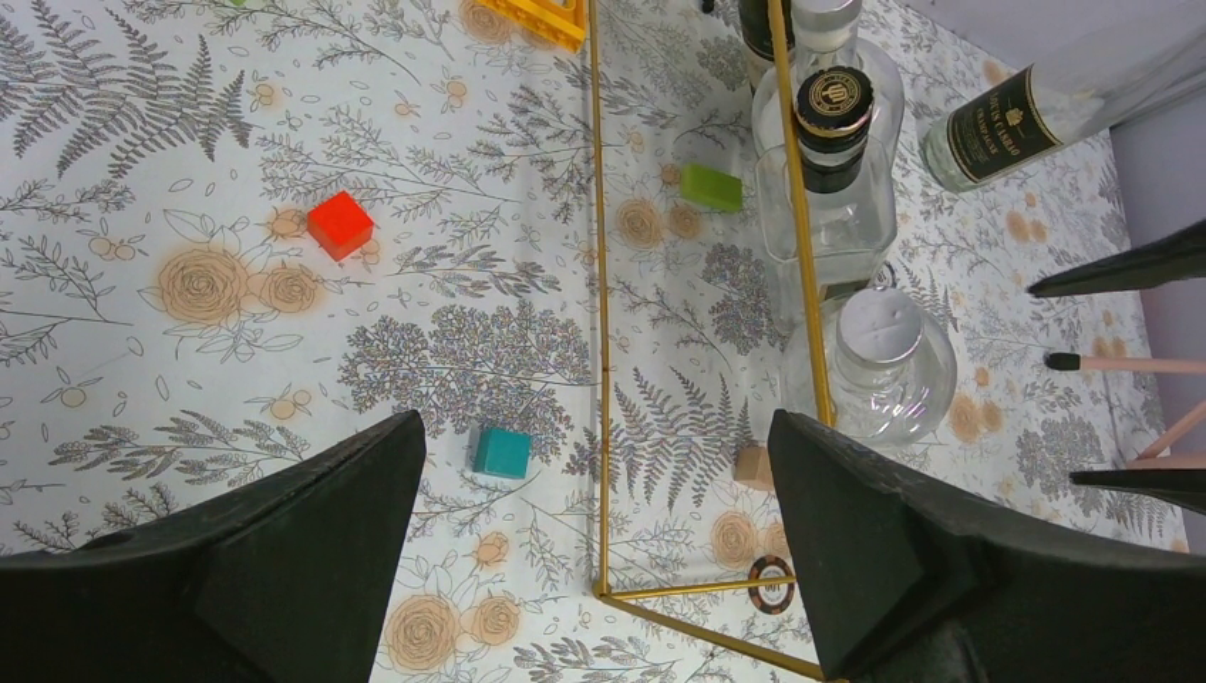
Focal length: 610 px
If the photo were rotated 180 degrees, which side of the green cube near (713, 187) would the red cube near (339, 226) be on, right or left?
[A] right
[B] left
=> A
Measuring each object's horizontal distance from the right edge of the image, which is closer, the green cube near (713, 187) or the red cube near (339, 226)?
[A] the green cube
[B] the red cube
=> A
